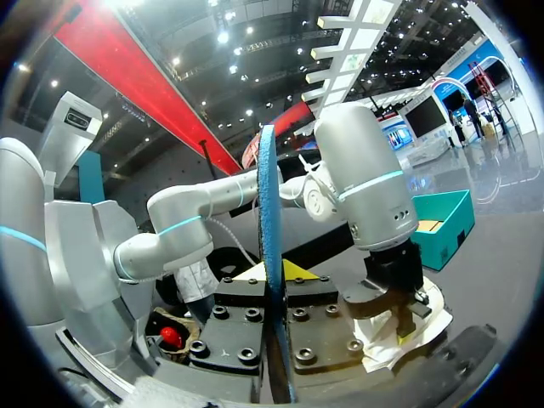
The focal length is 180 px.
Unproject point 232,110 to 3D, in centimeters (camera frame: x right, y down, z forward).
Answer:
(-172.7, -337.7, 647.0)

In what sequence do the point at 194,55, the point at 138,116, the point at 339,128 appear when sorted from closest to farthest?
1. the point at 339,128
2. the point at 194,55
3. the point at 138,116

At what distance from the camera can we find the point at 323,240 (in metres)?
2.649

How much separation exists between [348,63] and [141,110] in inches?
317.20

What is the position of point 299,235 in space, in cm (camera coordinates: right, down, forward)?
(35.4, 58.5, 264.6)

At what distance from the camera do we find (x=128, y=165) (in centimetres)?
574.7

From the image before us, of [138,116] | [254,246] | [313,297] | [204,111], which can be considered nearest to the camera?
[313,297]

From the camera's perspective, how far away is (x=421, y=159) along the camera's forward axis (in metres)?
4.488

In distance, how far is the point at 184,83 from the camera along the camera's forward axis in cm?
449.9

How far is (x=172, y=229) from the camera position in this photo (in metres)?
0.330

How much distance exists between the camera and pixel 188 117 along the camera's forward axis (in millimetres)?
5388

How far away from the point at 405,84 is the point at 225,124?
33.319 ft

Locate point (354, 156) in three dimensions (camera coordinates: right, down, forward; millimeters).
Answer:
(90, -45, 191)

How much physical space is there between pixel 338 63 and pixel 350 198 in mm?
7951

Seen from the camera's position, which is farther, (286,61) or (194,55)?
(286,61)

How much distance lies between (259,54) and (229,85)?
1.546 m

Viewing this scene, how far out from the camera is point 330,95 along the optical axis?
7.155m

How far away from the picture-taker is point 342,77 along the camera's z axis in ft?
20.774

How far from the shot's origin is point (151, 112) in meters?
4.296

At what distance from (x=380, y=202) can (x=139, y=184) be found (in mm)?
8721

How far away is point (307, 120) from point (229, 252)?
6.629 metres

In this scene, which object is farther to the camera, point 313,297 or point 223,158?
point 223,158

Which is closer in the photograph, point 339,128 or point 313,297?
point 313,297
